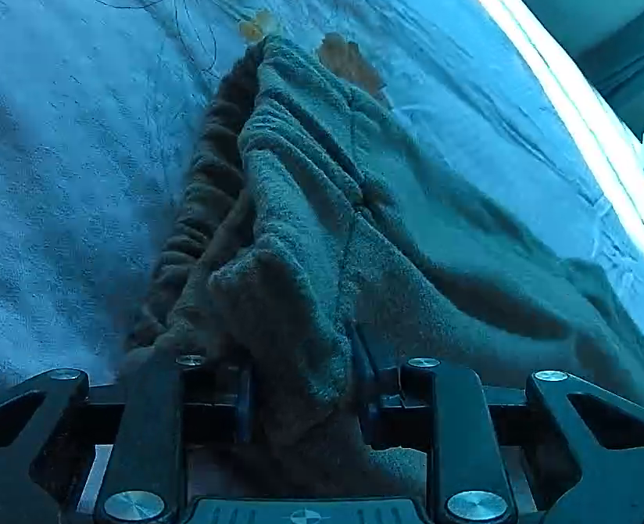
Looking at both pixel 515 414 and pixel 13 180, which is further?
pixel 13 180

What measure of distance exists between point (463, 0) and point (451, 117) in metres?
0.357

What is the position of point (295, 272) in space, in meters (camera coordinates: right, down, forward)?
(-0.006, 0.002, 0.129)

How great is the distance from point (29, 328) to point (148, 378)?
43 millimetres

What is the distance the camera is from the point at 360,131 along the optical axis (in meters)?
0.231

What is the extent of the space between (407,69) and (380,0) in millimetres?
75

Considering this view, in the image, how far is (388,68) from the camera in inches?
14.63

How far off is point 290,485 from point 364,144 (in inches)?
5.58

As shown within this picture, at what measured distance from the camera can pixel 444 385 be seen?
0.097 meters

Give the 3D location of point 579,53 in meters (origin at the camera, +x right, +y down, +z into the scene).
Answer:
(0.896, -0.696, 1.789)

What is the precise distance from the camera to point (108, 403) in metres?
0.091

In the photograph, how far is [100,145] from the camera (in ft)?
0.527

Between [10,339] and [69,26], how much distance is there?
112 millimetres

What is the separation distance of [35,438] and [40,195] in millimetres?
82

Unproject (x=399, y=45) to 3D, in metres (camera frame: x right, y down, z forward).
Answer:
(0.058, -0.157, 0.407)

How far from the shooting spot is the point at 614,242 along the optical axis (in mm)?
588

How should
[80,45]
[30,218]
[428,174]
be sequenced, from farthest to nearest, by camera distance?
[428,174]
[80,45]
[30,218]

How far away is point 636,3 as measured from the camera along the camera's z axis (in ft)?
5.387

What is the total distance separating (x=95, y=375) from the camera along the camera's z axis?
127 millimetres

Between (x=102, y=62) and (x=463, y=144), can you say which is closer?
(x=102, y=62)

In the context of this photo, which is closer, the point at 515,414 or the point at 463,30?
the point at 515,414

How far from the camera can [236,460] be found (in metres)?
0.130

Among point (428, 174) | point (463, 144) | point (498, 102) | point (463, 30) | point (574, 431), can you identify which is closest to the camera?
point (574, 431)
